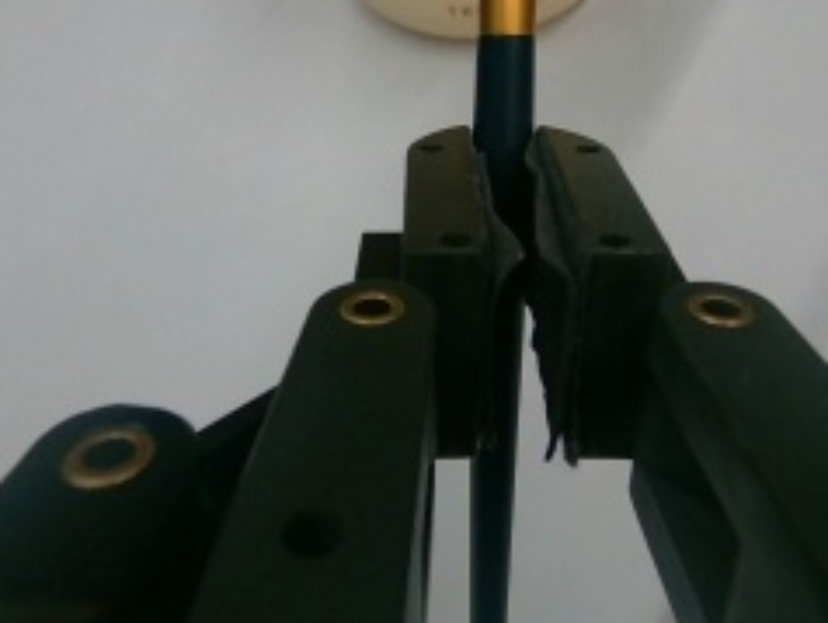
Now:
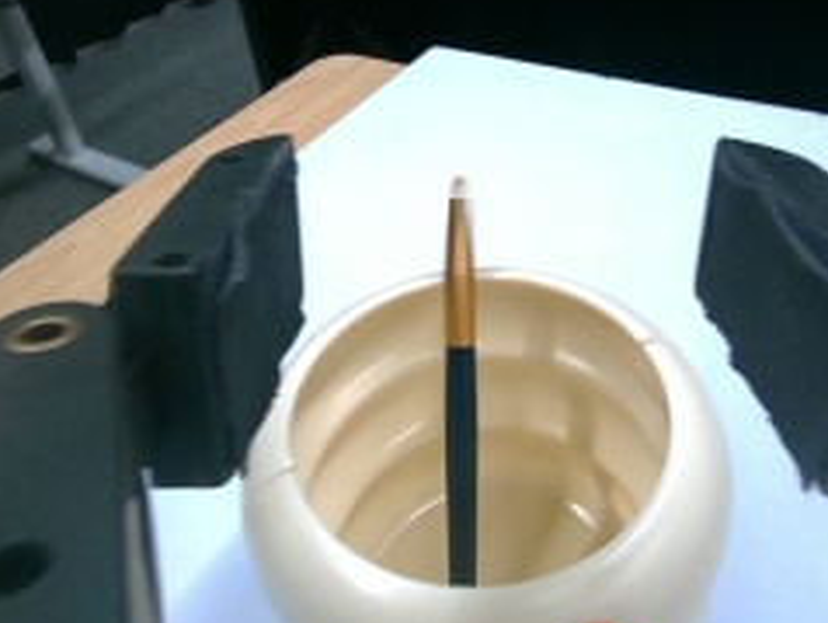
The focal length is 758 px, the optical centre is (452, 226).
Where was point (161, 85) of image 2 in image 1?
out of view
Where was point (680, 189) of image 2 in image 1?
out of view
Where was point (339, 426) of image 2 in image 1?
out of view
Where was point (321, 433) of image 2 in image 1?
out of view
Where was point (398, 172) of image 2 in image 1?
out of view
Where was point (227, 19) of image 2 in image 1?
out of view
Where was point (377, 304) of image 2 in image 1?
out of view
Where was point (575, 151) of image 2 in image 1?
out of view
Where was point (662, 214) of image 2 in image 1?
out of view
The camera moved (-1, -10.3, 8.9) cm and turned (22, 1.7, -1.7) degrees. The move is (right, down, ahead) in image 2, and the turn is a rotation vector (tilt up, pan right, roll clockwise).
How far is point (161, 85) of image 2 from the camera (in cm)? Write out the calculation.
In image 1: out of view, so can't triangulate
Estimated depth ≈ 202.5 cm
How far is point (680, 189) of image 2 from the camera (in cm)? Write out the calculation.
In image 1: out of view, so can't triangulate
Estimated depth ≈ 38.1 cm
